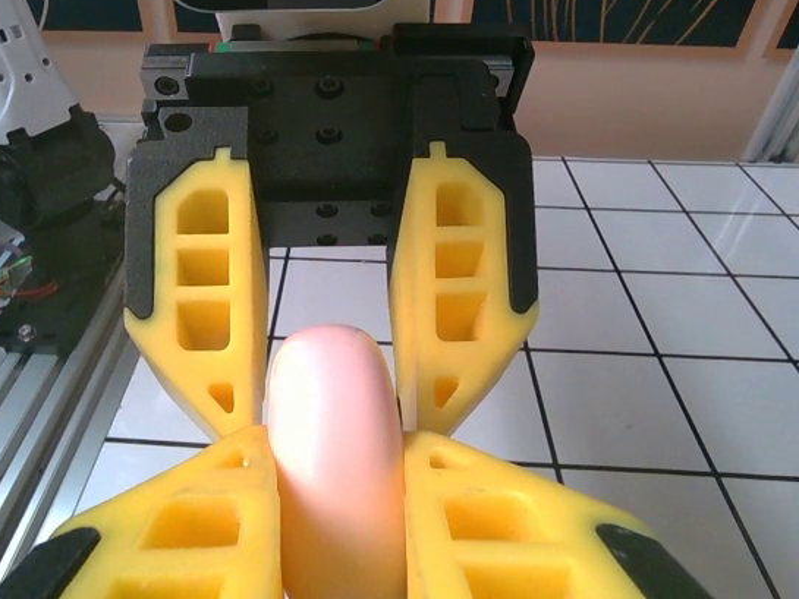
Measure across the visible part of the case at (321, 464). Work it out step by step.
Physical size: about 1.7 cm
Edge pixels: (275, 467), (401, 459)
Size in pixels = sqrt((401 - 275)^2 + (467 - 459)^2) = 126 px
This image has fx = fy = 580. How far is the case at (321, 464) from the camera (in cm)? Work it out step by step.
Distance from the camera = focal length * physical size / size in pixels = 580 * 1.7 / 126 = 7.8 cm
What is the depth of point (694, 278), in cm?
51.1
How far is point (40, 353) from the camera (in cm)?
44.8
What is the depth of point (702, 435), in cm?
38.8
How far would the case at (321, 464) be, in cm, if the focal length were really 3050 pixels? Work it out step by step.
Distance from the camera = focal length * physical size / size in pixels = 3050 * 1.7 / 126 = 41.2 cm
